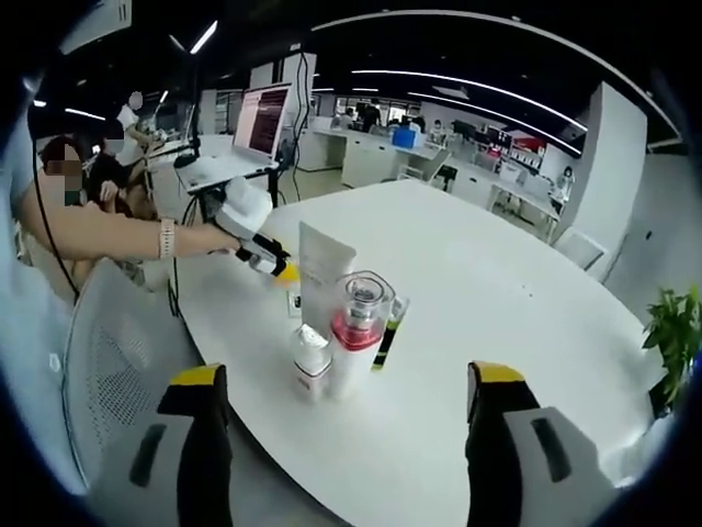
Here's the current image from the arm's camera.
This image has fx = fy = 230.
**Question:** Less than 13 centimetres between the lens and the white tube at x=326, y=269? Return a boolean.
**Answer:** False

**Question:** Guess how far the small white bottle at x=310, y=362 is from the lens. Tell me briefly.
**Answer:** Around 18.4 centimetres.

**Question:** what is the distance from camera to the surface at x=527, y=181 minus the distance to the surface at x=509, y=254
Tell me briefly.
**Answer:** Roughly 144.5 centimetres farther from the camera.

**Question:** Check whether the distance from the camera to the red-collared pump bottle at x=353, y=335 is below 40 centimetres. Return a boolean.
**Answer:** True

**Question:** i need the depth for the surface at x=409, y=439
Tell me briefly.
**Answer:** Maybe 20.3 centimetres.

